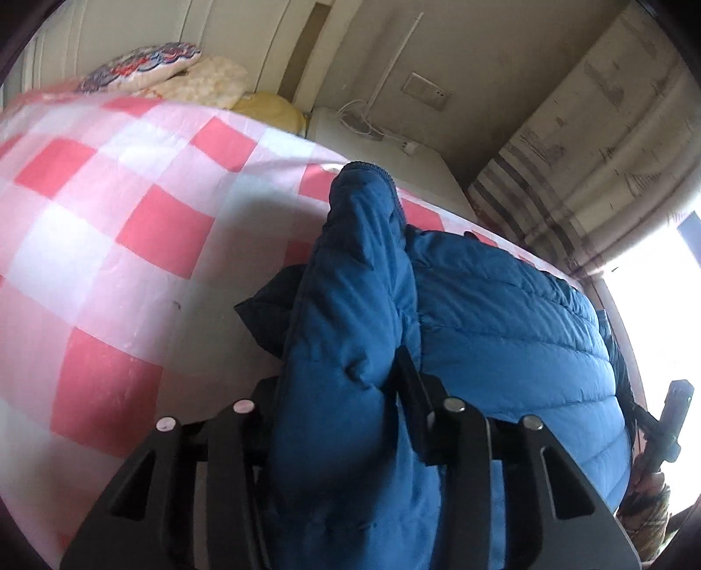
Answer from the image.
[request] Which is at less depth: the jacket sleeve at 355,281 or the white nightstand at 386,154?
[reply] The jacket sleeve
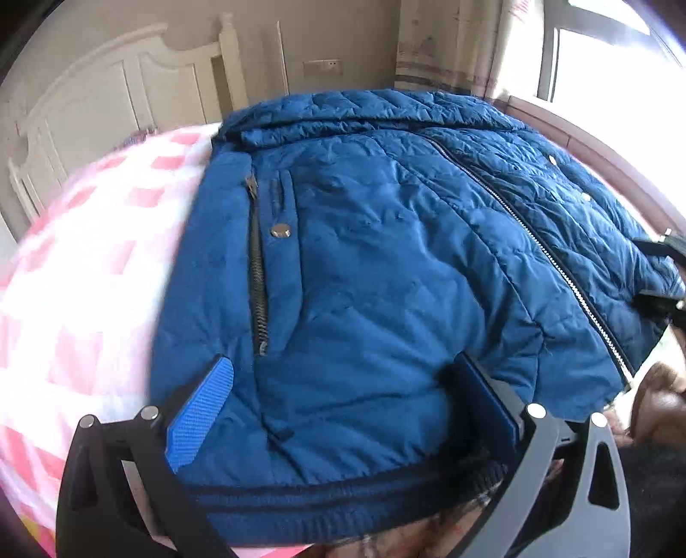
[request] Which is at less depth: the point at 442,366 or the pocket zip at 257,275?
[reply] The point at 442,366
